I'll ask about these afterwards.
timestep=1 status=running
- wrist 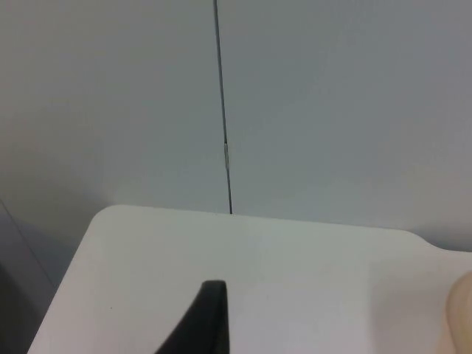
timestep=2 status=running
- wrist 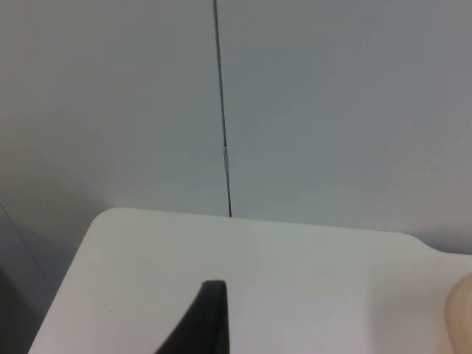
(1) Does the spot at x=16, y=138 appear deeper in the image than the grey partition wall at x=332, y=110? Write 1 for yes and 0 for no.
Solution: 1
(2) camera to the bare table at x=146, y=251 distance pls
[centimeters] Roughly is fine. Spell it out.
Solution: Sixty-seven centimetres.
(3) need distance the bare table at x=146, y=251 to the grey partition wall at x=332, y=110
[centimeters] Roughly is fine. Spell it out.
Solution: Thirty-four centimetres.
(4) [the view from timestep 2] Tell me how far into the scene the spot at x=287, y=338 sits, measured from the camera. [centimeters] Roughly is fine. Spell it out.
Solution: Fifty-seven centimetres.
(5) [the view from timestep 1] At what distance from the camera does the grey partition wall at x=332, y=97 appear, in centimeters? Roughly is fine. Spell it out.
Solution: Fifty-two centimetres.
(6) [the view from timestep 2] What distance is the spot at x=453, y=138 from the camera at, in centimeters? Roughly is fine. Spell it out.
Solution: Fifty-three centimetres.
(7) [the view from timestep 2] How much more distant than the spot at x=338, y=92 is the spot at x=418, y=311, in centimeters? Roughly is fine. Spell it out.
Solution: Eight centimetres.
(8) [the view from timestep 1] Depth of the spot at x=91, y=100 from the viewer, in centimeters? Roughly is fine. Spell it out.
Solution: Fifty-eight centimetres.
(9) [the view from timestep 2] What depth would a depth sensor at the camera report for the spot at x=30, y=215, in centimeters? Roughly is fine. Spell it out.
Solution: Seventy-nine centimetres.
